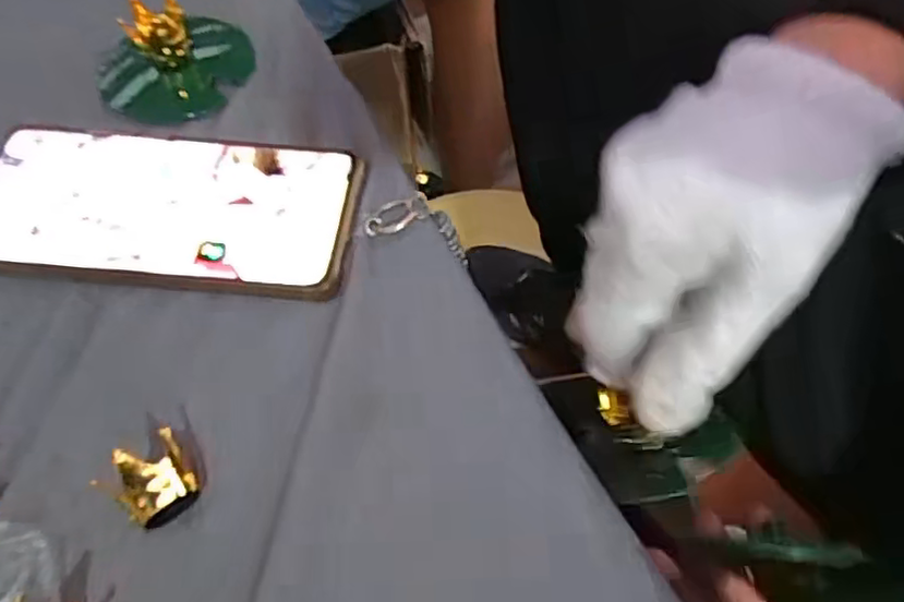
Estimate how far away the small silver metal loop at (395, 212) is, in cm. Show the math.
Opposite edges: (364, 234), (425, 198)
Real size: about 3.2 cm
Size in the image = sqrt((425 - 364)^2 + (234 - 198)^2) = 71 px
Focal length: about 700 px
Depth = focal length * real size / size in the image = 700 * 3.2 / 71 = 31.5 cm
